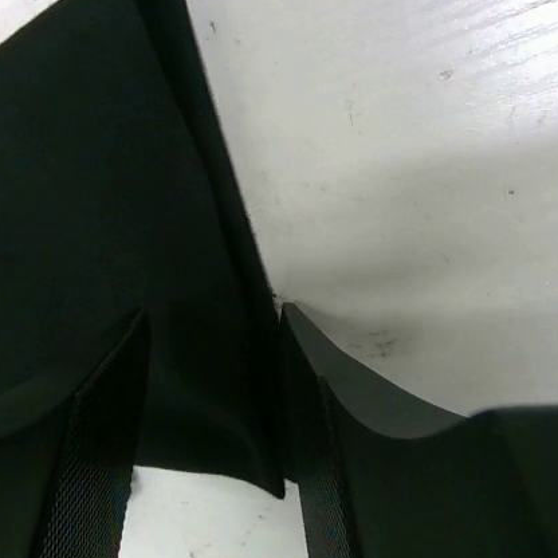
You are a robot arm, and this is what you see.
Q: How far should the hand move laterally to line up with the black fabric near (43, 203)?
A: 6.4 centimeters left
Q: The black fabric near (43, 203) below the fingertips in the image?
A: no
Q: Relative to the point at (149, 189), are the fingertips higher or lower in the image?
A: lower
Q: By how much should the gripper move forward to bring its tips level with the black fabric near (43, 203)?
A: 5.6 centimeters
